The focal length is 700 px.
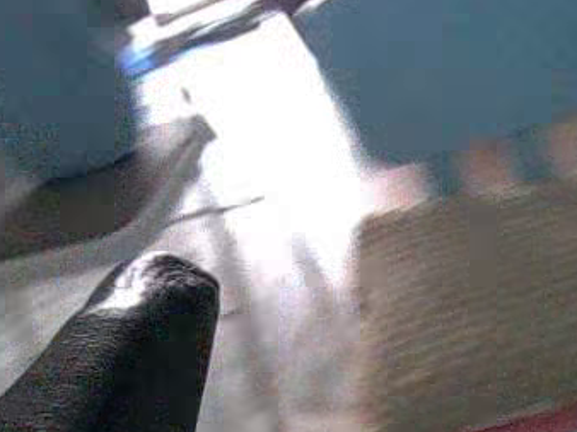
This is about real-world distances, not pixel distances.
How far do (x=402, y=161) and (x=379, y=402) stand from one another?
0.268 m

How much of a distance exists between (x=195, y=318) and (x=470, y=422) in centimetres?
50.0

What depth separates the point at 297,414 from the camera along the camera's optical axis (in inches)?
44.66

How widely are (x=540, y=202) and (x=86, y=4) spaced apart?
0.741 metres

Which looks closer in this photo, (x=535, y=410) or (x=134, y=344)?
(x=134, y=344)

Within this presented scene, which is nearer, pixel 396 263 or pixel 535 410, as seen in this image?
pixel 535 410

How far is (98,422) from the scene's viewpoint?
0.223 feet

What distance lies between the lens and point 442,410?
1.804 ft

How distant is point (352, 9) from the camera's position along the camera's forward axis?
0.673m

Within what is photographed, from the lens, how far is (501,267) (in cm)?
61.7

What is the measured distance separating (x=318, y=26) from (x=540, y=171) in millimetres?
274

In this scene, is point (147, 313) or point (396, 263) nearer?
point (147, 313)

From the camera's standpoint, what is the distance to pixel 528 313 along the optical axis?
0.565 meters

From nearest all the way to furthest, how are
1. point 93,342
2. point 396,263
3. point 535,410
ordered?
point 93,342 → point 535,410 → point 396,263

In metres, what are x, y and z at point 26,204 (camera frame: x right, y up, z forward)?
(-0.405, 0.016, 1.164)

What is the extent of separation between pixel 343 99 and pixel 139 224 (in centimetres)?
39.3

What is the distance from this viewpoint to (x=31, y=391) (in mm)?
70

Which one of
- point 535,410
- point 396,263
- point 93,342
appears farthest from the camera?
point 396,263

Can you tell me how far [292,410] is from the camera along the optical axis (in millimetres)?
1145

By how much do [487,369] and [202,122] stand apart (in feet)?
2.450

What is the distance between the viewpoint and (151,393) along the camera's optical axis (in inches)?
3.13

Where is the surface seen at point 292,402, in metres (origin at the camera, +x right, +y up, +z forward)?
(0.008, -0.313, 1.162)

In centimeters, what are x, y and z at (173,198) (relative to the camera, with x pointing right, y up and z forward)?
(-16.4, 2.3, 105.2)
